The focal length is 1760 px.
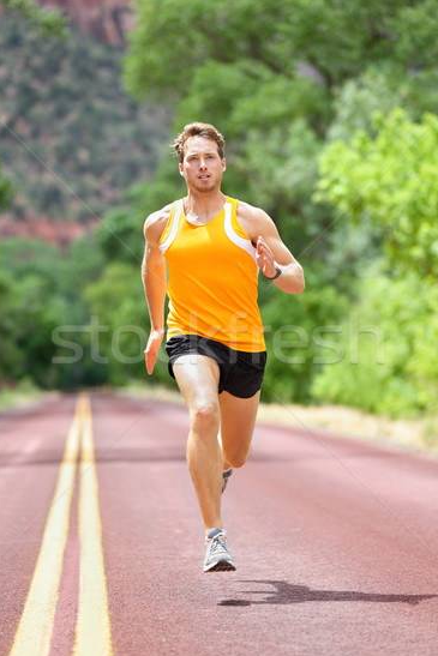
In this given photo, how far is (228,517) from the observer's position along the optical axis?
46.8ft

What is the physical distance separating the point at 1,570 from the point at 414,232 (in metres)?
19.4

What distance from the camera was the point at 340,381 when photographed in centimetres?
4809

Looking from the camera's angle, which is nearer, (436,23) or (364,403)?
(364,403)

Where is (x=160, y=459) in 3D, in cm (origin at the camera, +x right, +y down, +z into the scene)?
(-83, 186, 2477)

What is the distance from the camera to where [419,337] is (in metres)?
32.5

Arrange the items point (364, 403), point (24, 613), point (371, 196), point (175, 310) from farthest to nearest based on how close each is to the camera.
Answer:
1. point (364, 403)
2. point (371, 196)
3. point (175, 310)
4. point (24, 613)

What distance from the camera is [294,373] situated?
199ft

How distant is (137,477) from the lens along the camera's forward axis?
20.3 meters

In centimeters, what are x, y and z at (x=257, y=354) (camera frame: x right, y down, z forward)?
(21, 15, 973)

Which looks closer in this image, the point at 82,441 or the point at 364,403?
the point at 82,441

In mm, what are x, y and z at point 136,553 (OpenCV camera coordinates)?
(-533, 1451, 11303)

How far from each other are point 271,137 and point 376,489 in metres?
44.4

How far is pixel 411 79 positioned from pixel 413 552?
47.3 m

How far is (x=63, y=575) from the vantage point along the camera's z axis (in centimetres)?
1005

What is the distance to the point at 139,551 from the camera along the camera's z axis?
11.5 m

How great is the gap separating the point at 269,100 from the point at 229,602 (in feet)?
177

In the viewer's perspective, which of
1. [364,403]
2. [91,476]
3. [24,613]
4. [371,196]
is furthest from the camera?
[364,403]

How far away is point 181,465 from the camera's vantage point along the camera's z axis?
23051 millimetres

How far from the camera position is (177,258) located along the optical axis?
377 inches

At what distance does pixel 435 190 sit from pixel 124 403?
54.8m

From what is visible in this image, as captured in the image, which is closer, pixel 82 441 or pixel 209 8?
pixel 82 441

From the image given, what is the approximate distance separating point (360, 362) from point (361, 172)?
59.3 ft
